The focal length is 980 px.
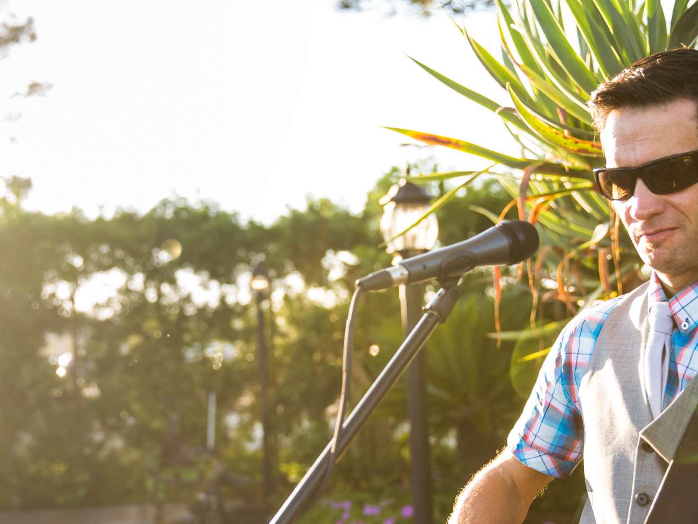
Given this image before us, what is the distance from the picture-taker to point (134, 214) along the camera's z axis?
10147mm

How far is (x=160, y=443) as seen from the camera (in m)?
9.65

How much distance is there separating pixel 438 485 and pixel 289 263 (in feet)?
10.4

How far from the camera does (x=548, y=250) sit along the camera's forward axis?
3.54 m

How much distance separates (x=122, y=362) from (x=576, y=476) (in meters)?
5.08

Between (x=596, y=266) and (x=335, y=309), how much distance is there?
612cm

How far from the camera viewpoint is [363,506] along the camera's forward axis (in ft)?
26.6

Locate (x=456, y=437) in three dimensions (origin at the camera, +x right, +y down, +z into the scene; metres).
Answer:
(0.81, 1.32, 7.28)

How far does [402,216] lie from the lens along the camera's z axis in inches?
179

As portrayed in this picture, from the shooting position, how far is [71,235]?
1000cm

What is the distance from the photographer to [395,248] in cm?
463

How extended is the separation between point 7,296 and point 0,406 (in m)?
1.10

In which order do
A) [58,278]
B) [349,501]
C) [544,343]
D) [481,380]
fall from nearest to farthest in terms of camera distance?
1. [544,343]
2. [481,380]
3. [349,501]
4. [58,278]

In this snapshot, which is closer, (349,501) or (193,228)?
(349,501)

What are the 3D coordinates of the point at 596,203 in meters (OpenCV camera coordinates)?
(0.76, -0.18, 3.02)

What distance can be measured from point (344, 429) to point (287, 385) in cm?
806

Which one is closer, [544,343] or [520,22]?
[520,22]

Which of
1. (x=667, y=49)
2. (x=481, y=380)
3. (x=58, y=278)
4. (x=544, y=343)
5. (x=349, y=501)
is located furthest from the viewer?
(x=58, y=278)

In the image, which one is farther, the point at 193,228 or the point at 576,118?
the point at 193,228

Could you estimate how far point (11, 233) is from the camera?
9825mm

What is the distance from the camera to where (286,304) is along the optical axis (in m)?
10.2

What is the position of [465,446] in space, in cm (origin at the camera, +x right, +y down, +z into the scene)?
(86, 137, 719)

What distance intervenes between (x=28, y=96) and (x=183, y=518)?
13923mm
